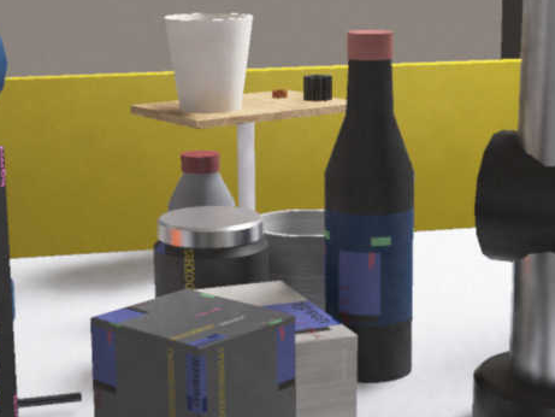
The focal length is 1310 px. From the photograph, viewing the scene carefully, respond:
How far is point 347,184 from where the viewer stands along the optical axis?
852 mm

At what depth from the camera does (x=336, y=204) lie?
2.826 ft

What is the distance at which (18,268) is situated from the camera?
1.179 meters

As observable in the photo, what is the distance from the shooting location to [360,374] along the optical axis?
2.874 feet

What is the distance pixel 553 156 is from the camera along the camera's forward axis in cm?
73.7

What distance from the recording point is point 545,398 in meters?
0.748

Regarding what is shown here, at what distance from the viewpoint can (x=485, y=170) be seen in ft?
2.471

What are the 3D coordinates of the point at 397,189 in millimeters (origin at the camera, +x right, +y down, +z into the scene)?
(78, -12, 854)

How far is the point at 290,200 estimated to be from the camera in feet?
5.010
